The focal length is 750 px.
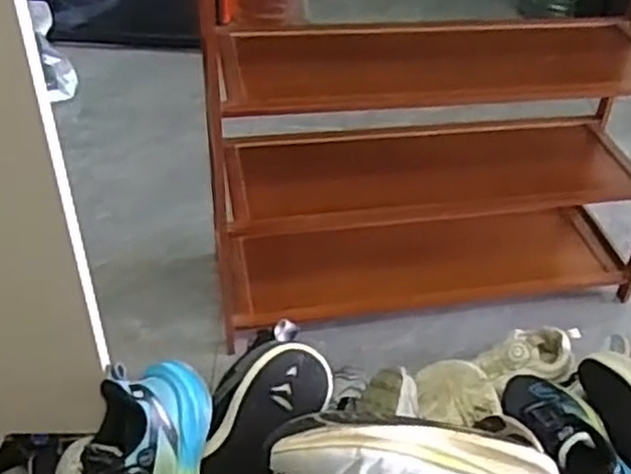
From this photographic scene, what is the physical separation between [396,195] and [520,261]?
9.29 inches

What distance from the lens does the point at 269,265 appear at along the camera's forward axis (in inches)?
47.19

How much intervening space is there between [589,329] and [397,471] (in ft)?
2.13

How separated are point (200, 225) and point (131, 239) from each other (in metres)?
0.13

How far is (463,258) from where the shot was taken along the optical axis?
1.24 m

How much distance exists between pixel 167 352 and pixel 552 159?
658mm

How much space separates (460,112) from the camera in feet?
4.61

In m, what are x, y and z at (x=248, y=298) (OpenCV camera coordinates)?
(-0.097, 0.090, 1.109)

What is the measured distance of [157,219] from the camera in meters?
1.31

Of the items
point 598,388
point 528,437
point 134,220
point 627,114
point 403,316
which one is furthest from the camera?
point 627,114

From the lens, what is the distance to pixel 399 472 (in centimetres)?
66.6

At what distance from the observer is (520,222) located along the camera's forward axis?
47.79 inches

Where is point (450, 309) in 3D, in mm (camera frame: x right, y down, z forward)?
(211, 113, 1150)

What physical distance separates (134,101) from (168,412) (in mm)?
1053

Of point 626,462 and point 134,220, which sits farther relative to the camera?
point 134,220

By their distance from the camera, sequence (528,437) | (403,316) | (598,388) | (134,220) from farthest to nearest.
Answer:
(134,220)
(403,316)
(598,388)
(528,437)

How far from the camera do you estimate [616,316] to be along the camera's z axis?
1199 mm

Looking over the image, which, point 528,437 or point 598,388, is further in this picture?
point 598,388

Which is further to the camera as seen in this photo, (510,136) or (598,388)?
(510,136)

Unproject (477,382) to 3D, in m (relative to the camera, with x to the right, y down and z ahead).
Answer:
(0.207, 0.186, 0.941)

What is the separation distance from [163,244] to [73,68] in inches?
22.50

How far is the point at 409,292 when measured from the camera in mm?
1252

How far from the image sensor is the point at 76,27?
1782mm
